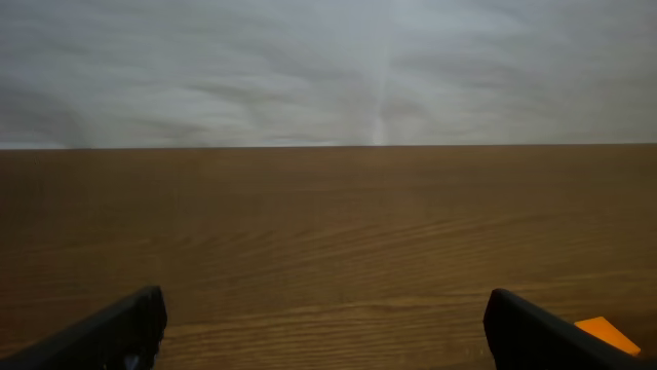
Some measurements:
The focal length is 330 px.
Input: Find the distance between the orange cube near [608, 332] and the camera. Reply in plain English.
Output: The image puts the orange cube near [608, 332] at a depth of 30.8 cm.
Input: You're looking through the wrist camera. How would you move to aim straight at the orange cube near [608, 332]? Reply in plain English.
Output: Centering the claw on the orange cube near [608, 332] means moving it 25.8 cm right and 18.5 cm down.
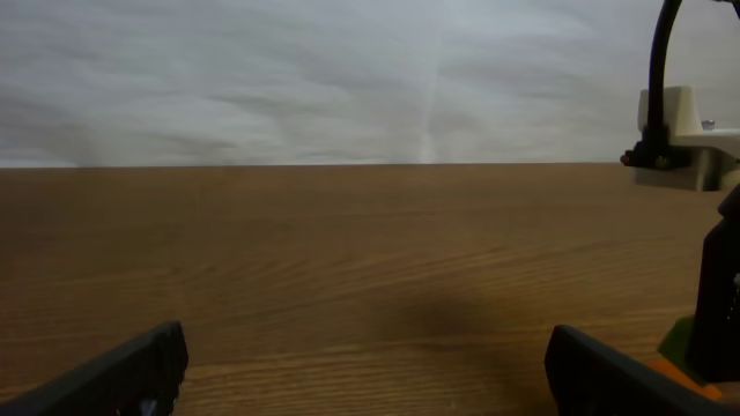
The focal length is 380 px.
Input: Find the distance between the green cube near [679, 339] and the camera. Reply in plain English.
Output: The image puts the green cube near [679, 339] at a depth of 21.1 cm.
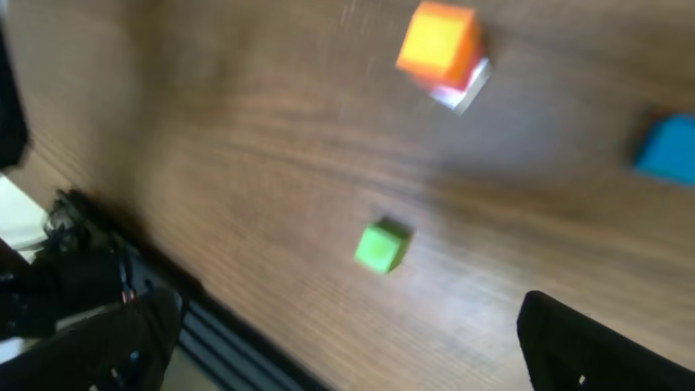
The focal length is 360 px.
Input: Find the distance between the orange cube near [437, 40] and the camera. Reply in plain English.
Output: The image puts the orange cube near [437, 40] at a depth of 17.3 cm.
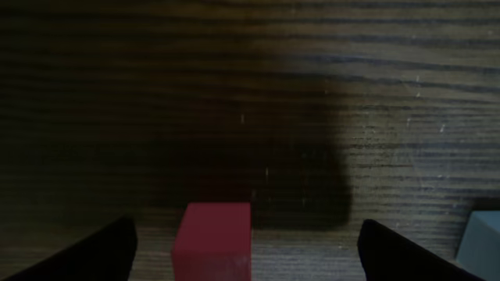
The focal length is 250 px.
Input: Find the distance between the red cube near [212, 237] and the camera. Reply in plain English.
Output: The image puts the red cube near [212, 237] at a depth of 8.8 cm.
